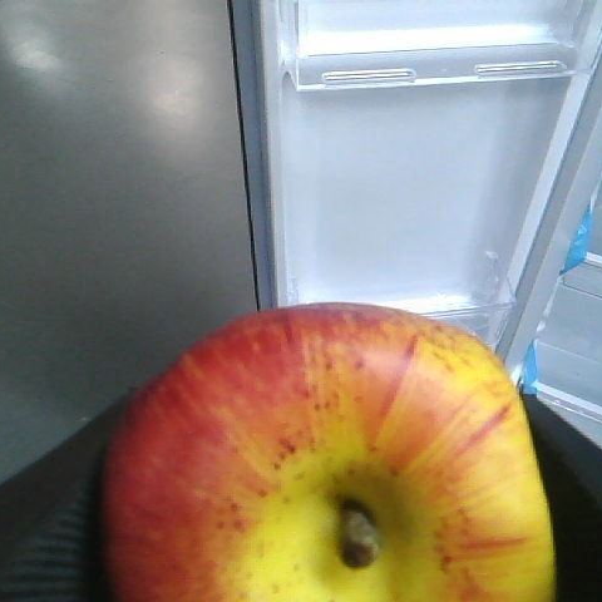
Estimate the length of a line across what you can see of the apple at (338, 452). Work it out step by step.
Real size ≈ 6.1 cm
Opposite edges: (108, 452), (533, 452)
Apparent size = 533 − 108 = 425 px
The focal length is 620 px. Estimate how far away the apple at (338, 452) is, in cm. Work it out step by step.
Depth = focal length × real size ÷ apparent size = 620 × 6.1 ÷ 425 = 8.9 cm
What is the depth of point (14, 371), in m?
1.388
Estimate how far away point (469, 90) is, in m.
0.644
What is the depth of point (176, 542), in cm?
8.3
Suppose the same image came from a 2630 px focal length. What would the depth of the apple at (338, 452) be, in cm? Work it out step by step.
Depth = focal length × real size ÷ apparent size = 2630 × 6.1 ÷ 425 = 37.7 cm
